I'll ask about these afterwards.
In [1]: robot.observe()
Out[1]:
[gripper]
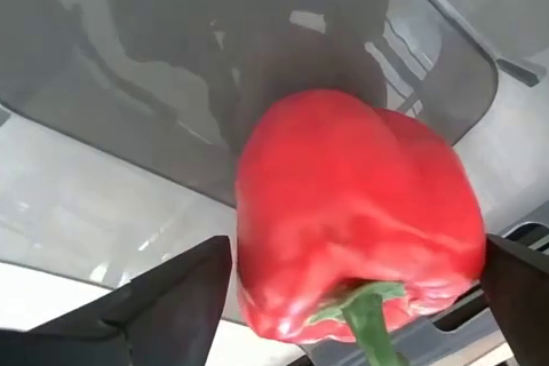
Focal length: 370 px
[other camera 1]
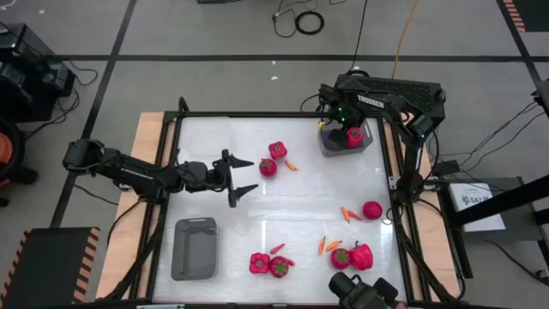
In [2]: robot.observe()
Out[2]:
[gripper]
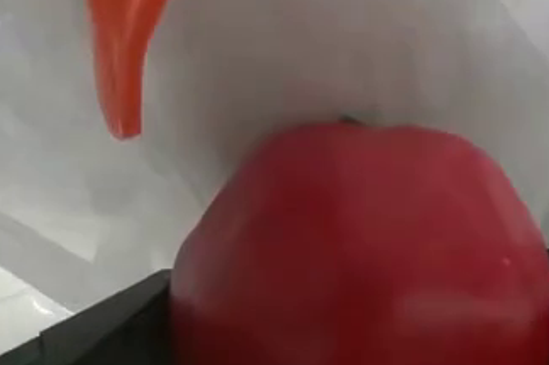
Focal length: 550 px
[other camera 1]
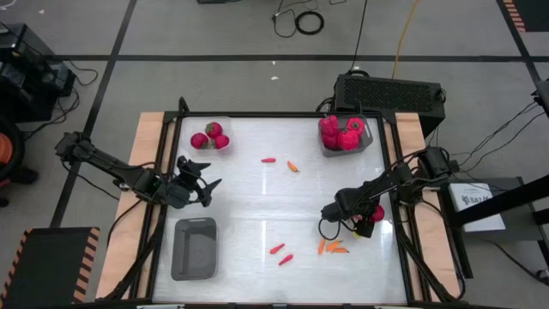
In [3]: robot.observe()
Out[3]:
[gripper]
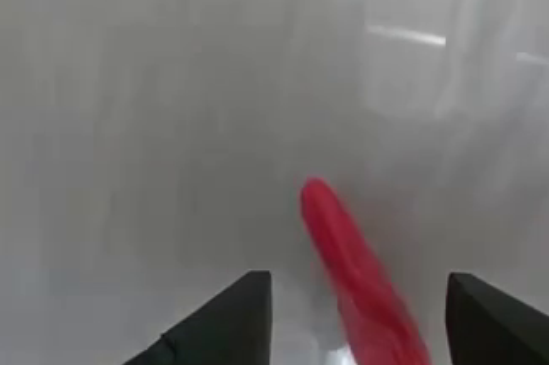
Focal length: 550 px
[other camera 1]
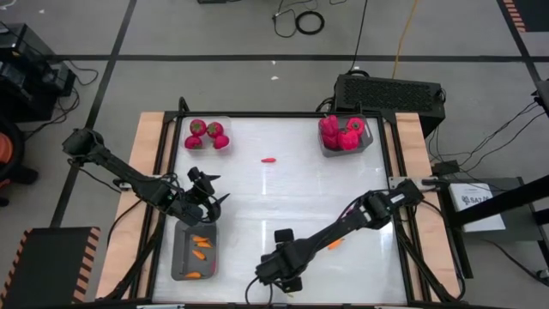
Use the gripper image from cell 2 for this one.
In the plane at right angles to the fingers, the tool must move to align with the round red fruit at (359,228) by 0.4 centimeters to the left and 2.3 centimeters up.
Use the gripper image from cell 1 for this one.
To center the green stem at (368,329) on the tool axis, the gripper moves 0.2 centimeters to the right and 1.2 centimeters down.
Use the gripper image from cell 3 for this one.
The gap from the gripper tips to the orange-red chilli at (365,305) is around 0.5 centimeters.
